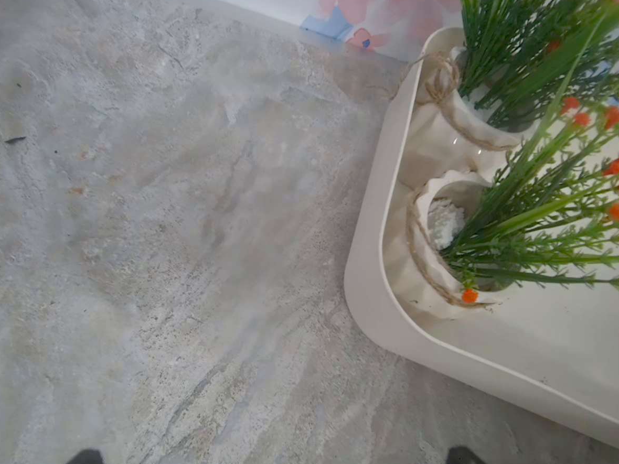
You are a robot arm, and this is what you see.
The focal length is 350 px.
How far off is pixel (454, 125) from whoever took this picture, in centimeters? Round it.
28 cm, roughly.
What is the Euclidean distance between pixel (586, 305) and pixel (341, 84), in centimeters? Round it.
Best guess: 30 cm.
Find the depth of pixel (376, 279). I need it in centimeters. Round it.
That's 21 cm.
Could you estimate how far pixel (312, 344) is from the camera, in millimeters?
Its depth is about 257 mm.
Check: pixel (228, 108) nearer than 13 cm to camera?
no
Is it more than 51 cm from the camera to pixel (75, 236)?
no
